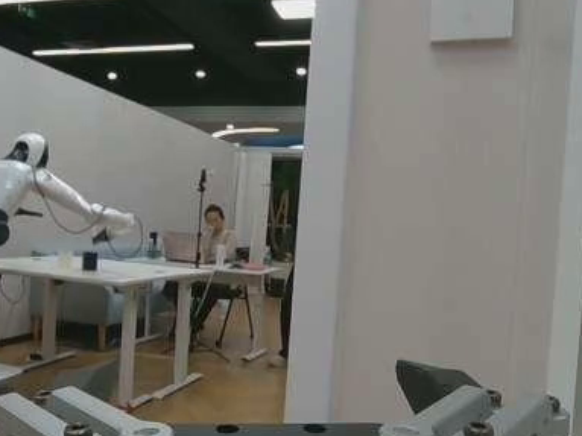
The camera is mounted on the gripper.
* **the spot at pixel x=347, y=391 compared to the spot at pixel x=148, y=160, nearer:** the spot at pixel x=347, y=391
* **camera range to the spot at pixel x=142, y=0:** 670 centimetres
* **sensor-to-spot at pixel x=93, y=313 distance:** 430 centimetres
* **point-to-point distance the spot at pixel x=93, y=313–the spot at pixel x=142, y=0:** 400 centimetres
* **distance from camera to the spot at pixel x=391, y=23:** 72 centimetres
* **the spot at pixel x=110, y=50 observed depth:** 694 centimetres
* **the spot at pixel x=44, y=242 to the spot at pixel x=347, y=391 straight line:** 417 centimetres
